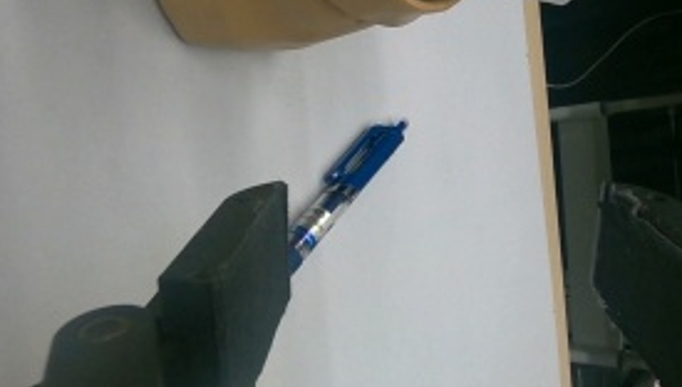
Operator: Guess how far the blue pen near (x=348, y=189) is from the lens.
Robot: 21.8 cm.
Operator: Guess how far the spot at pixel (x=164, y=179) is from the lens.
Robot: 16.7 cm.
Operator: Guess how far the spot at pixel (x=618, y=152) is from the lens.
Robot: 148.7 cm.
Operator: Guess how far the spot at pixel (x=167, y=189) is from the lens.
Robot: 16.8 cm.
Operator: Guess how far the spot at pixel (x=3, y=289) is from the lens.
Robot: 13.4 cm.
Operator: Guess how far the spot at pixel (x=328, y=142) is from the lens.
Robot: 22.2 cm.
Operator: Find out if the spot at pixel (x=492, y=90) is farther than 10 cm from the camera
Robot: Yep.
Operator: How far is the spot at pixel (x=415, y=293) from where the picture was taken?
Robot: 26.4 cm.
